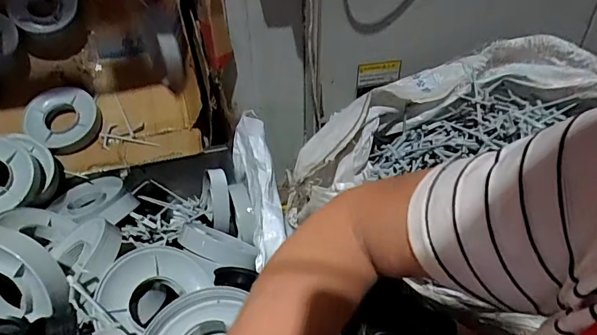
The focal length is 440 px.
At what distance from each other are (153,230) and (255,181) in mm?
221

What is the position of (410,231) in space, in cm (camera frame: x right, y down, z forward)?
(7.0, 4.0, 27.2)

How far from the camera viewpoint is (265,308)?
0.292m

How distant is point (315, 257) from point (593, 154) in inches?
7.10

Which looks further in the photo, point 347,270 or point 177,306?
point 177,306

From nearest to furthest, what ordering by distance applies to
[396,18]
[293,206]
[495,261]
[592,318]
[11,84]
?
1. [592,318]
2. [495,261]
3. [293,206]
4. [396,18]
5. [11,84]

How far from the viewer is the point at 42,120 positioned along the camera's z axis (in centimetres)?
101.5

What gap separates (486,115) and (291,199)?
1.218 ft

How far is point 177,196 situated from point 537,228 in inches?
38.32

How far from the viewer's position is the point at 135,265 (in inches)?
23.82

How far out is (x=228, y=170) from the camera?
107.4cm

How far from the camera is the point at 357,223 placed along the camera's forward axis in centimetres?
31.5

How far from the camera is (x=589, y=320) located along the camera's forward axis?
0.606 ft

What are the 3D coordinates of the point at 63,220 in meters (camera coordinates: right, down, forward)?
(-0.444, 0.100, 0.826)

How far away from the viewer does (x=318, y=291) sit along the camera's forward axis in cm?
30.0

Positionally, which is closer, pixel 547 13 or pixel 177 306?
pixel 177 306

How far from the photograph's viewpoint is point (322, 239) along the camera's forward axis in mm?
315

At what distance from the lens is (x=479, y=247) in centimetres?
23.4

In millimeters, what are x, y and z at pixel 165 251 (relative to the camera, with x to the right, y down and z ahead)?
(-192, 122, 630)

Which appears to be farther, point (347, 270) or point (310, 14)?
point (310, 14)

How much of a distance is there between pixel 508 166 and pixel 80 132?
1.002 m

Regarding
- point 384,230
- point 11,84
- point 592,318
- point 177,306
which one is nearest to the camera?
point 592,318

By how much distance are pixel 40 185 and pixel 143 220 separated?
247mm
